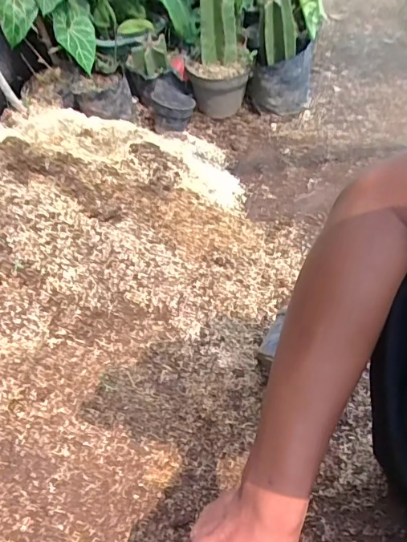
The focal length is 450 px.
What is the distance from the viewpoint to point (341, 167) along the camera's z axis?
119.5cm

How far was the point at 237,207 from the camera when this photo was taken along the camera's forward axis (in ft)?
3.58

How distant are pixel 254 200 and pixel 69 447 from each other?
0.73 metres

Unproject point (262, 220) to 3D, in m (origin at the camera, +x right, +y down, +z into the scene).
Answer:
(0.137, -0.114, 1.060)

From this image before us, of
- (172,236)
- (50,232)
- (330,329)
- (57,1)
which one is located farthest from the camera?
(57,1)

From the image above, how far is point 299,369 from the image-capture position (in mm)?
313

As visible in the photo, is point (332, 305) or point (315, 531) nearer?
point (332, 305)

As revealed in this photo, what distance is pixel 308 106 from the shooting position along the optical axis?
1.42 m

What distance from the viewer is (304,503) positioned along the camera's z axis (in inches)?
12.76

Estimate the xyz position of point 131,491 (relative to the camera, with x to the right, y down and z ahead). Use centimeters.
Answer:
(-9.9, 30.1, 57.7)

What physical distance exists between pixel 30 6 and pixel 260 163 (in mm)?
744

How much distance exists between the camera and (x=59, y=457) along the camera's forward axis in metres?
0.57

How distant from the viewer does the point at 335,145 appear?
4.253 ft

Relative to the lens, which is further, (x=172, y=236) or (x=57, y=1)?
(x=57, y=1)

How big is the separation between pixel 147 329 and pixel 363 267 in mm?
504

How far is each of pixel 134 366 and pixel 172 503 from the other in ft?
0.74

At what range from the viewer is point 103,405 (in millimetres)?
647

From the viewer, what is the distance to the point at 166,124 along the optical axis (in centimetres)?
137.8

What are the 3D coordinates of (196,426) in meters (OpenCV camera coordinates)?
(-0.011, 0.243, 0.666)

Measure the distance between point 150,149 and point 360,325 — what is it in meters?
0.80

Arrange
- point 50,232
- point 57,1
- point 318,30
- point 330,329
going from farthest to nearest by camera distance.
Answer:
point 318,30, point 57,1, point 50,232, point 330,329

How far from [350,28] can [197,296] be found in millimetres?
1899

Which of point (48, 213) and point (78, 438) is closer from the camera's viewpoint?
point (78, 438)
